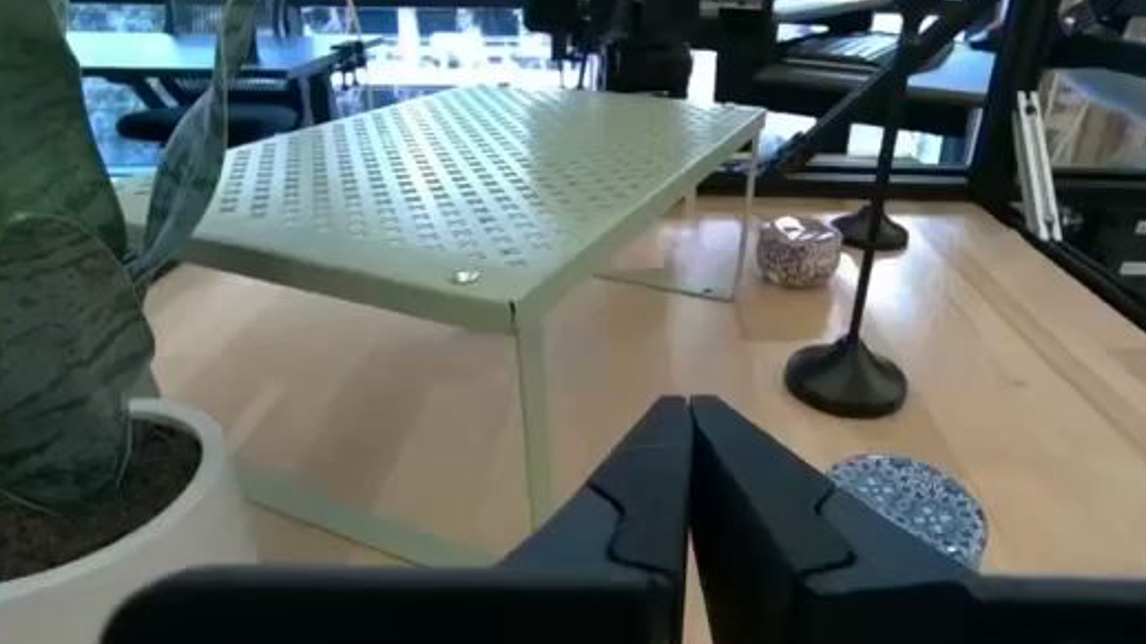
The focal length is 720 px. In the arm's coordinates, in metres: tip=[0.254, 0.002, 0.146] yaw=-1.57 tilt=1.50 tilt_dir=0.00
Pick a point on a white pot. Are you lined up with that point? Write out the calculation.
White pot: at (3, 636)
Going straight down, the gripper lands: below the image
Offset right in the image ≈ -0.170 m
Offset up in the image ≈ 0.043 m
Image right, in the arm's axes = (cos(yaw), sin(yaw)) = (cos(-1.57), sin(-1.57)) = (0.001, -1.000)
Image up, in the arm's axes = (-sin(yaw), cos(yaw)) = (1.000, 0.001)
Move = offset right × image right + offset up × image up = -0.170 × (0.001, -1.000) + 0.043 × (1.000, 0.001) = (0.043, 0.170) m
Target = tip + move = (0.254, 0.002) + (0.043, 0.170) = (0.297, 0.172) m
Distance to move = √(0.043² + 0.170²) = 0.175 m
Lined up (within 0.02 m)? 0.175 ≥ 0.02, so no
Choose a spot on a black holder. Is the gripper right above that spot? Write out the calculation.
Black holder: at (844, 381)
Going straight down, the gripper lands: below the image
Offset right in the image ≈ 0.123 m
Offset up in the image ≈ 0.260 m
Image right, in the arm's axes = (cos(yaw), sin(yaw)) = (cos(-1.57), sin(-1.57)) = (0.001, -1.000)
Image up, in the arm's axes = (-sin(yaw), cos(yaw)) = (1.000, 0.001)
Move = offset right × image right + offset up × image up = 0.123 × (0.001, -1.000) + 0.260 × (1.000, 0.001) = (0.260, -0.123) m
Target = tip + move = (0.254, 0.002) + (0.260, -0.123) = (0.514, -0.121) m
Distance to move = √(0.260² + (-0.123)²) = 0.288 m
Lined up (within 0.02 m)? 0.288 ≥ 0.02, so no
